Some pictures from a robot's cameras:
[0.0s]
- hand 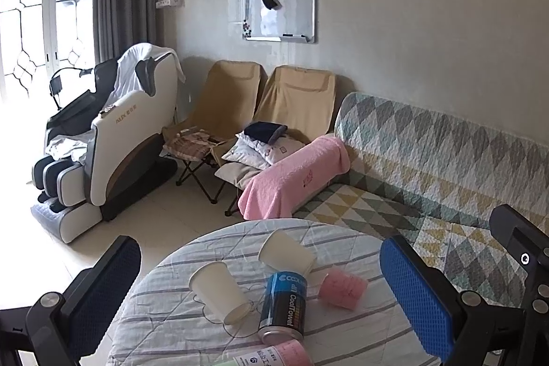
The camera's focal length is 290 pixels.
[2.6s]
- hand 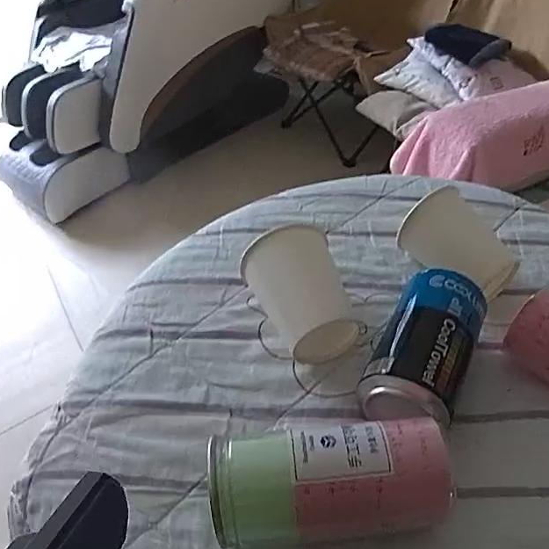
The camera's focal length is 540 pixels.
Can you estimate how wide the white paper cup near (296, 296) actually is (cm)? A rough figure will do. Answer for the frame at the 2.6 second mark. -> 6 centimeters
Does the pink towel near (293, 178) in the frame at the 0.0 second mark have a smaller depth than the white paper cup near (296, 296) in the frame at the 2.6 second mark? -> no
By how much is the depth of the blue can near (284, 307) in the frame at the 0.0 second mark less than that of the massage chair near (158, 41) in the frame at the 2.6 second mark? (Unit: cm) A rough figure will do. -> 108 centimeters
